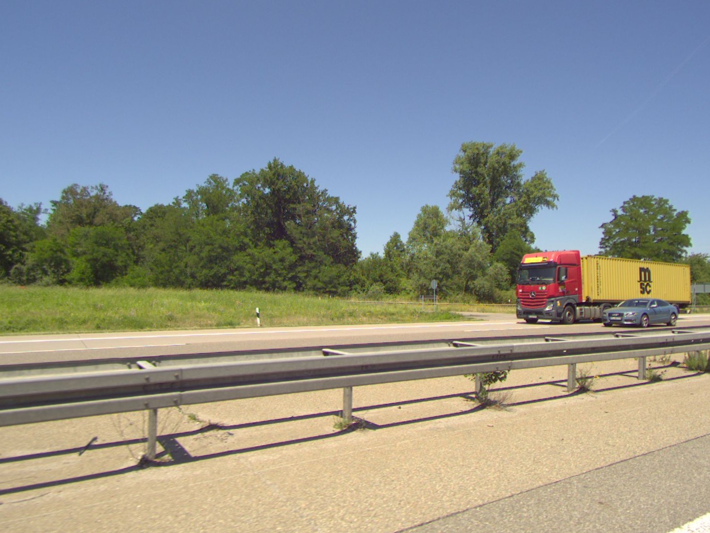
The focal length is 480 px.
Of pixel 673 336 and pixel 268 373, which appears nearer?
pixel 268 373

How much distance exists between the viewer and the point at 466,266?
240 ft

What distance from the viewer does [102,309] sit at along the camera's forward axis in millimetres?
25456

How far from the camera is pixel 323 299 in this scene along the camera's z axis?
1363 inches

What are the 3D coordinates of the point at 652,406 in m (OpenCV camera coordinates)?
(3.61, 1.65, 6.10)

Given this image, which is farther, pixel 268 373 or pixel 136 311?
pixel 136 311

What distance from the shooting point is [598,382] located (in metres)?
7.56

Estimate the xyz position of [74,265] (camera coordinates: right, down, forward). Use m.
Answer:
(-44.57, -0.17, 72.58)

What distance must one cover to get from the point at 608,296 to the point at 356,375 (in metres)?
29.1

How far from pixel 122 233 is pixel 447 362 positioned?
81.2 meters

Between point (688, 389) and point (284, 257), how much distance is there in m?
69.3

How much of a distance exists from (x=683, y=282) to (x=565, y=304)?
1396cm

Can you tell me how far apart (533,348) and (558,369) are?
2.96m

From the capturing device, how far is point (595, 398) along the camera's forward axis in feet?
21.2

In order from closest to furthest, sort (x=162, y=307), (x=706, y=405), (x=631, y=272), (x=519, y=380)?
(x=706, y=405) → (x=519, y=380) → (x=162, y=307) → (x=631, y=272)

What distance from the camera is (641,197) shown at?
8325cm

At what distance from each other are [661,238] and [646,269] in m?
55.8

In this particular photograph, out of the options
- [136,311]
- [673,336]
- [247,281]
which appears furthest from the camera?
[247,281]

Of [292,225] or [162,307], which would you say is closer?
[162,307]

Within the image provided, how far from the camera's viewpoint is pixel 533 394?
21.5 feet

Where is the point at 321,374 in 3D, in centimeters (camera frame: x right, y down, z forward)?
(-32, 98, 447)

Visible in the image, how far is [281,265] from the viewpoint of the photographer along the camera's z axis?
247 ft

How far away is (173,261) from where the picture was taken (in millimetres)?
75159
